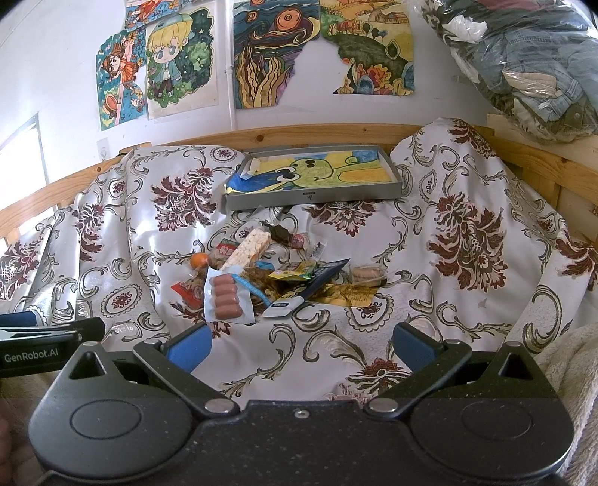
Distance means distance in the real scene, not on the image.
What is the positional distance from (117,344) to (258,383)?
0.195 m

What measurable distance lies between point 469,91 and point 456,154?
0.402 meters

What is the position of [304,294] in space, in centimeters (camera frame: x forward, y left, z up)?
(35.5, -0.3, -4.6)

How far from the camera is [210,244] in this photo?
0.525m

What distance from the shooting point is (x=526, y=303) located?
245 millimetres

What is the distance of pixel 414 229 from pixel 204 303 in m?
0.372

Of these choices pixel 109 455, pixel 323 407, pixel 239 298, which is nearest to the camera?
pixel 109 455

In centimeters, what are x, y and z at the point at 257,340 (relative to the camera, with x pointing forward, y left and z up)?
(30.3, 5.0, -9.3)

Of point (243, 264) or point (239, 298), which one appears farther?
point (243, 264)

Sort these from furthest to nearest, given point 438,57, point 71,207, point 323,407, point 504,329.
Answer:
1. point 438,57
2. point 71,207
3. point 504,329
4. point 323,407

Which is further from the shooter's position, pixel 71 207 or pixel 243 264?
pixel 71 207

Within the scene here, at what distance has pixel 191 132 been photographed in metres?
0.773

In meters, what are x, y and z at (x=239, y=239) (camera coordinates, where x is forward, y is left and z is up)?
(0.492, 0.113, 0.033)

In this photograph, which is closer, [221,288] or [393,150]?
[221,288]

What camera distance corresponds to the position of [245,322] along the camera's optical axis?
1.126 ft

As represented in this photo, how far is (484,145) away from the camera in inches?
18.86

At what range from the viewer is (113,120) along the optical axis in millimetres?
753

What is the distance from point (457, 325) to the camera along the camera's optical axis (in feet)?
0.905

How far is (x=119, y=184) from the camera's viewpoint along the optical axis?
0.545 meters

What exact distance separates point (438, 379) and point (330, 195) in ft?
1.587

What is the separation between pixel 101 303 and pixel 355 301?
381 mm

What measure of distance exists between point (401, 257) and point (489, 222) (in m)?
0.155

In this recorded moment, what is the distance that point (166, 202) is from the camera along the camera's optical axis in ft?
1.733
